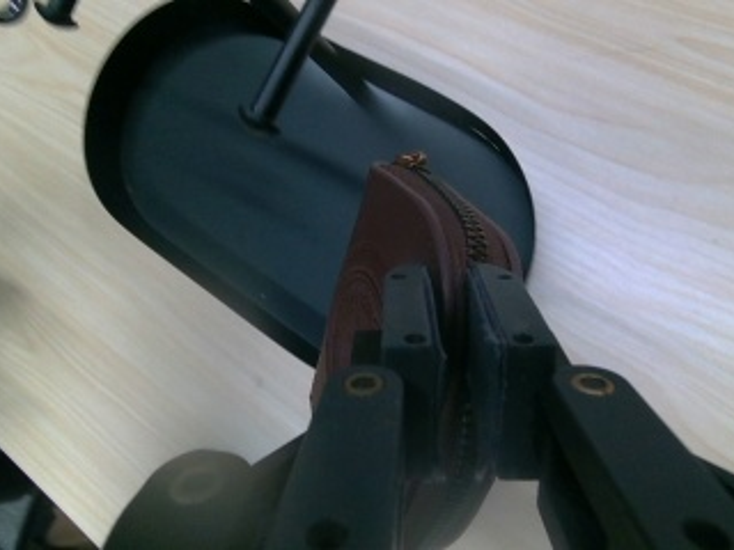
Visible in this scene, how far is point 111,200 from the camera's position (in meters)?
0.334

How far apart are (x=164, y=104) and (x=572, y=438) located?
0.353 meters

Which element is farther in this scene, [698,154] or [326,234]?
[326,234]

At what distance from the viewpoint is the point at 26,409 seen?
1.171ft

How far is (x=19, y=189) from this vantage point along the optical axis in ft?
1.252

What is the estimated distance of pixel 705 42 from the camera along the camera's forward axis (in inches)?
9.09

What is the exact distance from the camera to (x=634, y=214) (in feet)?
0.775

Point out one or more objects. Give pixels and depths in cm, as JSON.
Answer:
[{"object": "brown pouch", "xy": [423, 246], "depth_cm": 12.5}]

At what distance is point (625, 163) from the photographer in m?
0.240

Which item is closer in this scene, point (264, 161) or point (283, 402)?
point (283, 402)

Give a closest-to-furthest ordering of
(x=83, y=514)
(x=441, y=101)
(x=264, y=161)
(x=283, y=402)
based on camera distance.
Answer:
(x=441, y=101) → (x=283, y=402) → (x=264, y=161) → (x=83, y=514)

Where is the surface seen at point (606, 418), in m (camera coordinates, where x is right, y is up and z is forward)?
(0.030, -0.018, 0.061)

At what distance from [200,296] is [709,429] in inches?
11.24

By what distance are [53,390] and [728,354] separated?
40.2 cm

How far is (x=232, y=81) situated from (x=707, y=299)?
299 mm

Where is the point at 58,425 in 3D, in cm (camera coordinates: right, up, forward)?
(-20.5, -10.0, 34.6)

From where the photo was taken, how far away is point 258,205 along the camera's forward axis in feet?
1.021

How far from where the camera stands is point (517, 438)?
77mm
